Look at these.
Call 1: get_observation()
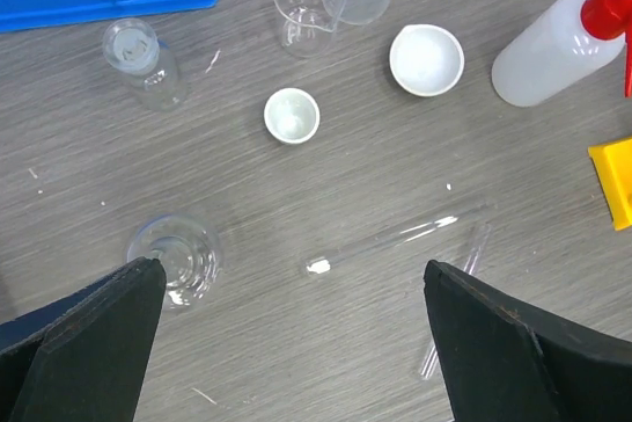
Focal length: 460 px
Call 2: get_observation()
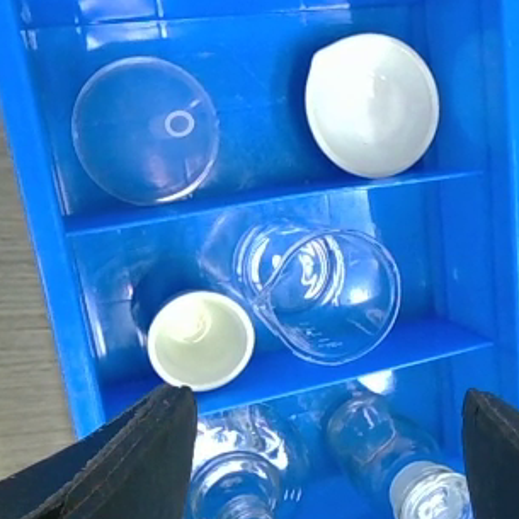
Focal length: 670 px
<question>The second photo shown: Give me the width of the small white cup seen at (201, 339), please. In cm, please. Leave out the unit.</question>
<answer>4.6</answer>
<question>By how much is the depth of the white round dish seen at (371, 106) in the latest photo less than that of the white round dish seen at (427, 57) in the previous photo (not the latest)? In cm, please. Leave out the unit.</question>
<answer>8.8</answer>
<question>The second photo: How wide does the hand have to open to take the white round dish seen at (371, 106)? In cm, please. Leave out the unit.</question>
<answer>6.4</answer>
